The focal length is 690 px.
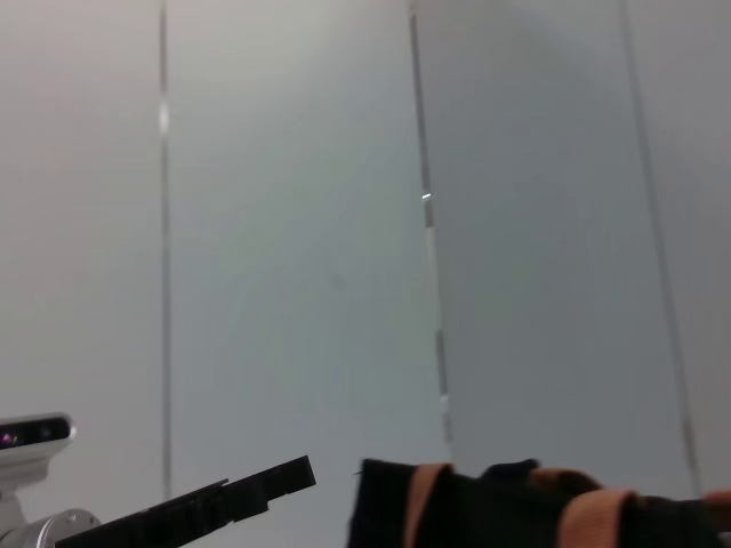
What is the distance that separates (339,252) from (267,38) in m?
0.35

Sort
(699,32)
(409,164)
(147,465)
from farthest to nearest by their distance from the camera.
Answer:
(409,164) > (147,465) > (699,32)

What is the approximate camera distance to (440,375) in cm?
108.9

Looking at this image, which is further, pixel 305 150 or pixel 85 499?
pixel 305 150

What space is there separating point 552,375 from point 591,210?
0.713 ft

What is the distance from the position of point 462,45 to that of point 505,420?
55.4 cm

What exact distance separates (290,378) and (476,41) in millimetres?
556

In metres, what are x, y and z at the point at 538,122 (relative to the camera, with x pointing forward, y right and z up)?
(0.906, 0.215, 0.200)

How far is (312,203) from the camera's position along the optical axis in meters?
1.06

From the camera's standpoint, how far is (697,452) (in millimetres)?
714

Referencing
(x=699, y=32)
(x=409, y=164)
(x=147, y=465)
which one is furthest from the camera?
(x=409, y=164)

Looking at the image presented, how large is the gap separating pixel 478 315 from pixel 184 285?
423 millimetres

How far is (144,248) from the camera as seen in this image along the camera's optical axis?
93.8 cm

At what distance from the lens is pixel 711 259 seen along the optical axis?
2.289 feet

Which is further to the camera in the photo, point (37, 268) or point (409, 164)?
point (409, 164)

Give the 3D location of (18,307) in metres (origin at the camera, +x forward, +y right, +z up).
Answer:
(0.855, -0.434, -0.039)

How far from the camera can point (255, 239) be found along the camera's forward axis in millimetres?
1011

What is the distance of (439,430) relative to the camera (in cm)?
108.1

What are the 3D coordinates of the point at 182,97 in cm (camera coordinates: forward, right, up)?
(100.5, -27.6, 25.7)

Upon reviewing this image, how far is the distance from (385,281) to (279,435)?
0.29 metres

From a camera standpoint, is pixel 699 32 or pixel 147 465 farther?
pixel 147 465

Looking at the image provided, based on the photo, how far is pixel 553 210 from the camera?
34.92 inches

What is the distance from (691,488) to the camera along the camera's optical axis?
71.9 centimetres
